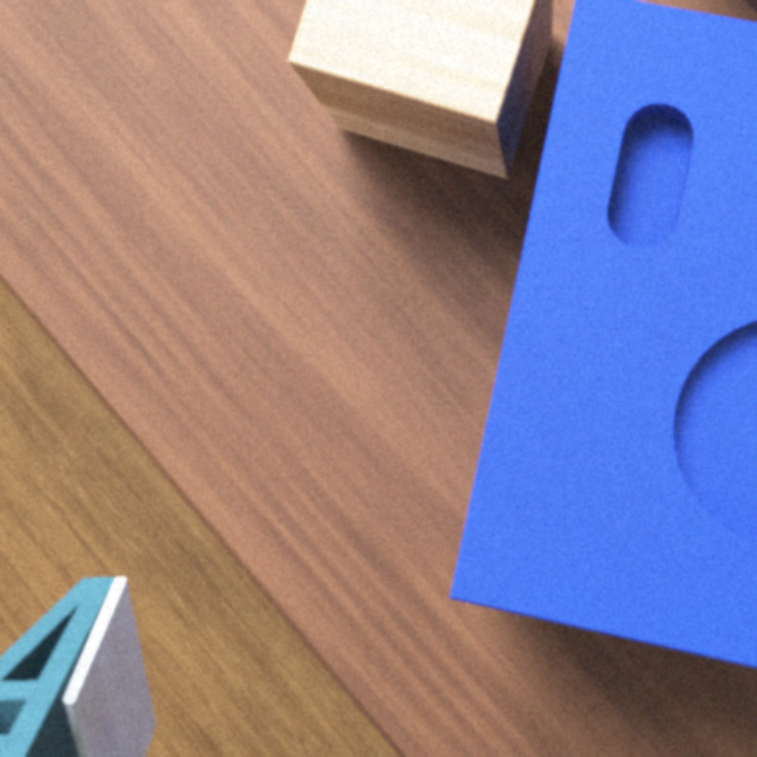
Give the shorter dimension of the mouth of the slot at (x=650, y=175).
0.011 m
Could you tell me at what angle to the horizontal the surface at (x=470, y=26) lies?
0°
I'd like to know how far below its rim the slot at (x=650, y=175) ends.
0.006 m
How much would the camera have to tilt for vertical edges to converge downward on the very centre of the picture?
9°
